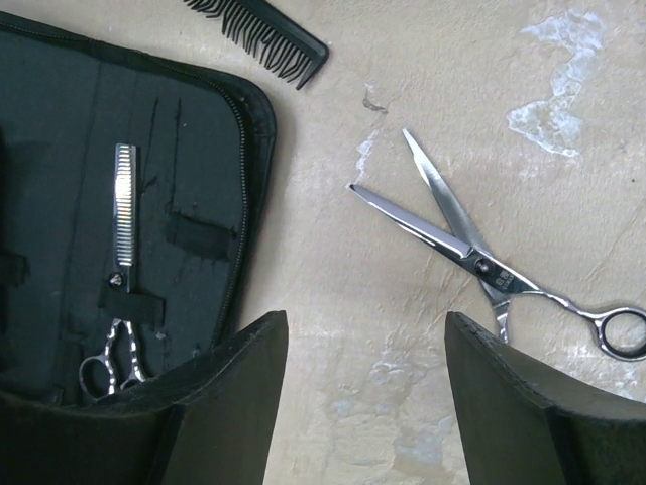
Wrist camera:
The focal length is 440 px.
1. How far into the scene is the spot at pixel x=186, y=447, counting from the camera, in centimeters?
6.8 centimeters
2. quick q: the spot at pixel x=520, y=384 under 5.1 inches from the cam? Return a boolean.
true
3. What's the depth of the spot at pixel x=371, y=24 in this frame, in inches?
7.9 inches
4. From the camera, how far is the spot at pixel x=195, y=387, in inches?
3.3 inches
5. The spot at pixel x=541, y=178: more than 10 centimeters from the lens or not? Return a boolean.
true
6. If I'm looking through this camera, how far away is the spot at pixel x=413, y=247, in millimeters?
204 millimeters
